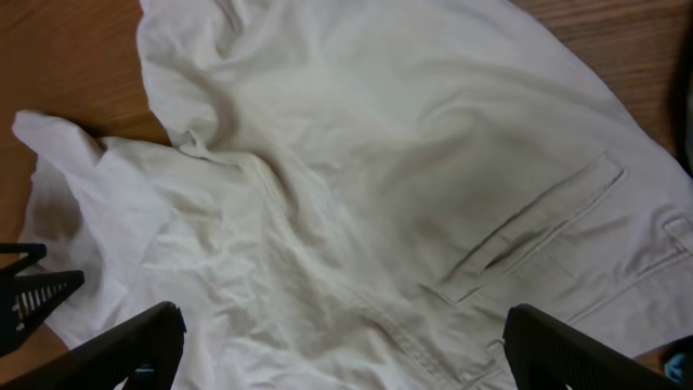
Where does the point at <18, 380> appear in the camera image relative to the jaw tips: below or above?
below
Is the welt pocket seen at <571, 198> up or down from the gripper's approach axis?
down
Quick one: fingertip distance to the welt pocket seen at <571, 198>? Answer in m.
0.214
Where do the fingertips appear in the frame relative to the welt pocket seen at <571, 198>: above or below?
below
